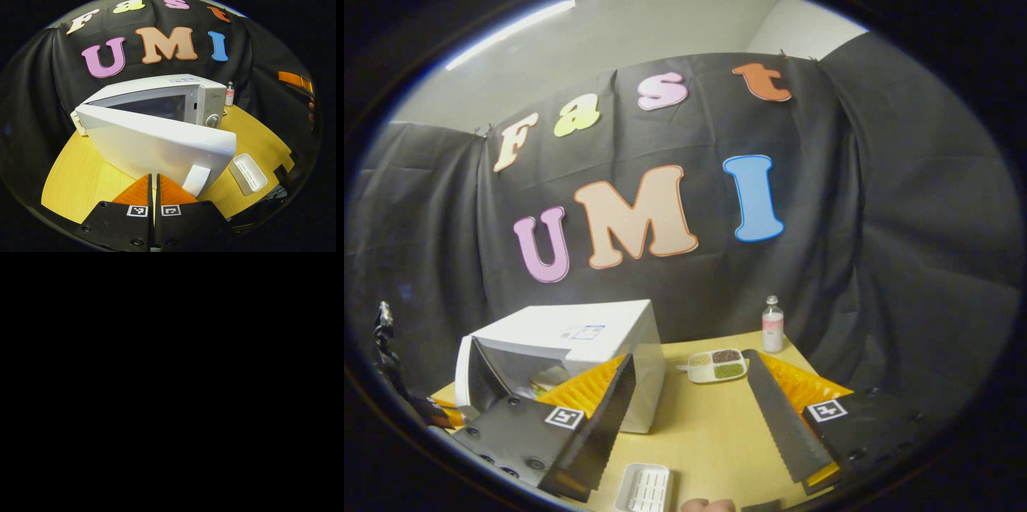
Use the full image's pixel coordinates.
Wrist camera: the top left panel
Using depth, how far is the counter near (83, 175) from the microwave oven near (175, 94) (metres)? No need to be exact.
approx. 0.42 metres

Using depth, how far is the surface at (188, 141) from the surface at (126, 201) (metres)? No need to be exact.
approx. 0.09 metres

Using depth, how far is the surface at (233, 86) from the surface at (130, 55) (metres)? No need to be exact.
approx. 0.72 metres

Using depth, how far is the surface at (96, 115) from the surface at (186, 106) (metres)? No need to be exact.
approx. 0.23 metres

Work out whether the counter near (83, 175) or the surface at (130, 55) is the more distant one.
the surface at (130, 55)

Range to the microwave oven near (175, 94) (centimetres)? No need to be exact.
approx. 27 centimetres

